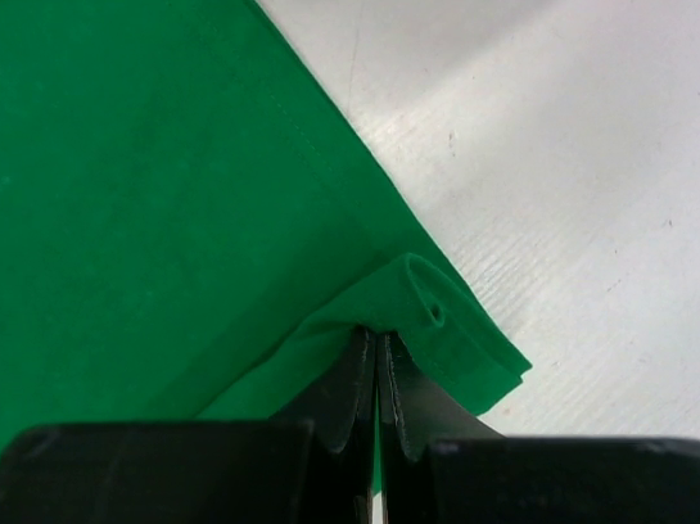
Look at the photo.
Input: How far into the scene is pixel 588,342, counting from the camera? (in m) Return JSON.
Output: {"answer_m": 0.199}
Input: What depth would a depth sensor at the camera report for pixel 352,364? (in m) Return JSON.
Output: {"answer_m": 0.111}
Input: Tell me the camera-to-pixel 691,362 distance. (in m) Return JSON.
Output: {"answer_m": 0.202}
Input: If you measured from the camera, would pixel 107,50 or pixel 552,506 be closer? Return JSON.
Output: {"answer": "pixel 552,506"}
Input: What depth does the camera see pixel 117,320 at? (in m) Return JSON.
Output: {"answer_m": 0.191}
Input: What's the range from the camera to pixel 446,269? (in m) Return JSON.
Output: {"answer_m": 0.191}
